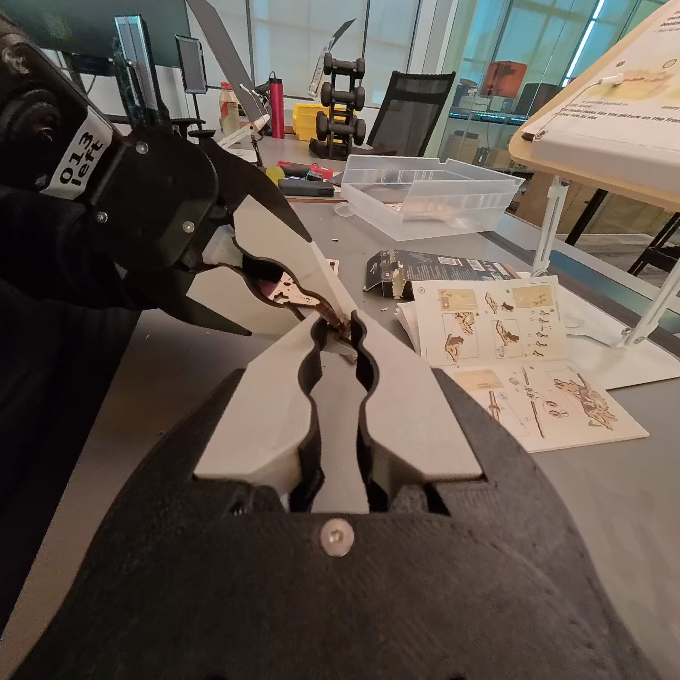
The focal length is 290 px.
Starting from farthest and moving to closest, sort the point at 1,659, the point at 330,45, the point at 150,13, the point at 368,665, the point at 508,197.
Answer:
the point at 150,13
the point at 330,45
the point at 508,197
the point at 1,659
the point at 368,665

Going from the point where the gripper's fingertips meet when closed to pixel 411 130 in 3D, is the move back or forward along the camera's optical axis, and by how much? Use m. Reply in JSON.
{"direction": "forward", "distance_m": 1.311}

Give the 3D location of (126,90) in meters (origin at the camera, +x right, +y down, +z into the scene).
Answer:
(-1.224, -1.429, 1.633)

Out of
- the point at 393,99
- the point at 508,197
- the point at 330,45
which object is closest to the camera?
the point at 508,197

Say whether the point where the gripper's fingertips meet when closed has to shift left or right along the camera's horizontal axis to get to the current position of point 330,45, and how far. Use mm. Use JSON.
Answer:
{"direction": "left", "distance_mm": 56}

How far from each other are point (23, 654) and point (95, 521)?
49 millimetres

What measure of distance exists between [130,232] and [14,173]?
0.168 feet

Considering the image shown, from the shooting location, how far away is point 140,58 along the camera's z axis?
4.198 ft

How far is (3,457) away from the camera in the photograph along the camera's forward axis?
16.5cm

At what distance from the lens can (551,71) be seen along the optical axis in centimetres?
436.0

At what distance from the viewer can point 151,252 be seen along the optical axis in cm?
14.7

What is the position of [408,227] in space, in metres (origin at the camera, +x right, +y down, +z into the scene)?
(0.121, -0.200, 0.506)

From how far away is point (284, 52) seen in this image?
382.3 centimetres

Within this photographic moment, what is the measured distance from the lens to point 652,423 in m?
0.247

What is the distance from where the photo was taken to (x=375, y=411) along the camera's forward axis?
0.079 metres

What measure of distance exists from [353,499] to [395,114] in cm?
193.6

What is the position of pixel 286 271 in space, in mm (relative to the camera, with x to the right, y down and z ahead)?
(-29, -37, 155)

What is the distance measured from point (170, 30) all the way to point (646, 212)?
16.217 feet

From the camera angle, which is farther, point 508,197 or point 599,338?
point 508,197

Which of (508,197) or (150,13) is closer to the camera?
(508,197)

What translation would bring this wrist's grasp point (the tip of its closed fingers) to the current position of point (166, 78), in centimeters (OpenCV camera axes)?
(-187.9, -281.5, 293.9)

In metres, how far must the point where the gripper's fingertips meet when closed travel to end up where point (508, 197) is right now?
0.596

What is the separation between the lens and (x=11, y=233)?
191 millimetres

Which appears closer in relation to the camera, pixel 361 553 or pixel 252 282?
pixel 361 553

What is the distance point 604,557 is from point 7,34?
1.063ft

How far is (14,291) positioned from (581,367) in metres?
0.491

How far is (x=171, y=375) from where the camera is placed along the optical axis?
0.772 ft
